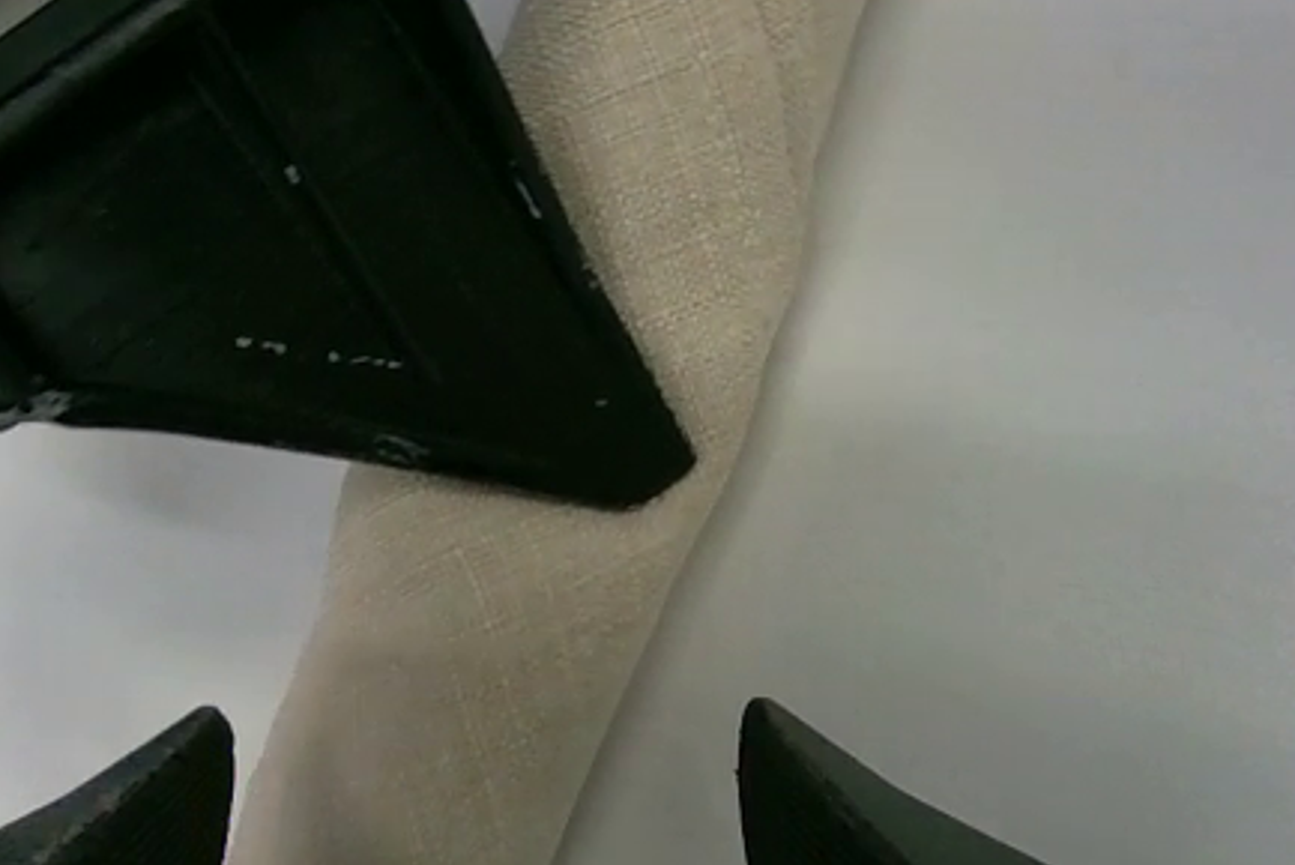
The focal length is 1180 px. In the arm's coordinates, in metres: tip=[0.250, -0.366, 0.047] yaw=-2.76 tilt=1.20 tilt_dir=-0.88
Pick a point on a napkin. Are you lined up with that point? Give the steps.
Napkin: at (503, 668)
Spot straight below the gripper: (535, 735)
Gap right in the picture ≈ -0.001 m
Gap up in the picture ≈ 0.008 m
Picture right, in the arm's axes = (cos(yaw), sin(yaw)) = (cos(-2.76), sin(-2.76)) = (-0.928, -0.372)
Picture up, in the arm's axes = (-sin(yaw), cos(yaw)) = (0.372, -0.928)
Move = gap right · picture right + gap up · picture up = -0.001 · (-0.928, -0.372) + 0.008 · (0.372, -0.928) = (0.004, -0.007) m
Target = tip + move = (0.250, -0.366) + (0.004, -0.007) = (0.254, -0.373) m
Length of the move = √(0.004² + (-0.007)²) = 0.008 m
Lined up (within 0.02 m)? 0.008 < 0.02, so yes
